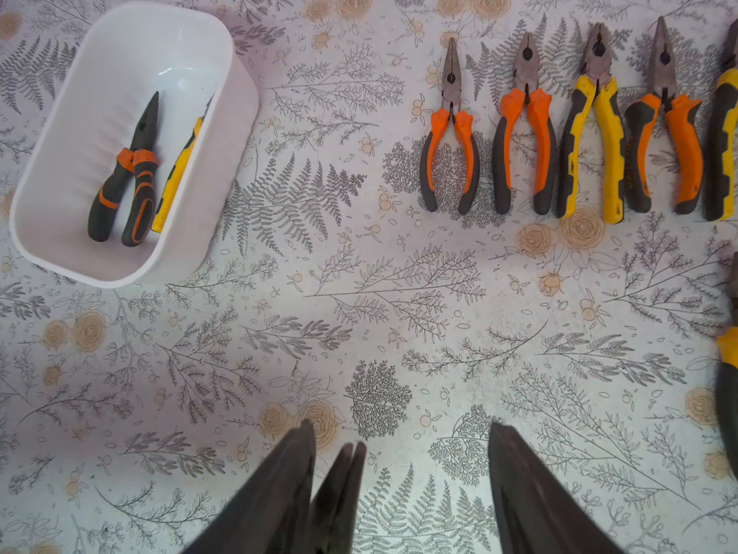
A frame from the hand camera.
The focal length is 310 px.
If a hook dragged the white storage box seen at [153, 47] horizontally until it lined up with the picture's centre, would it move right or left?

right

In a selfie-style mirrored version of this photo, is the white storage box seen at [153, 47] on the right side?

yes

